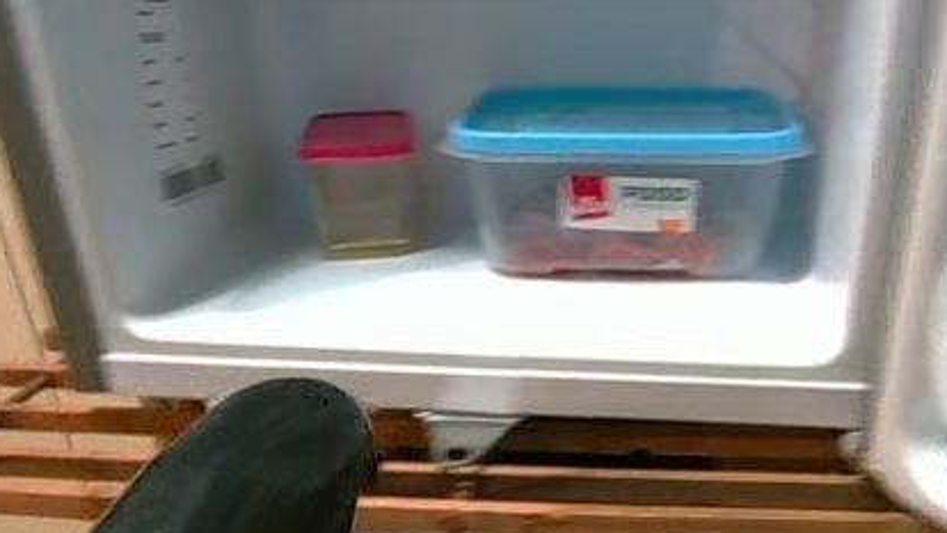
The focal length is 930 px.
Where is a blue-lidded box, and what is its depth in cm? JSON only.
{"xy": [595, 179], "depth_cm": 47.7}
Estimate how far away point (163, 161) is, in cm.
48.7
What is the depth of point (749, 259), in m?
0.499
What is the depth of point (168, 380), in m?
0.462
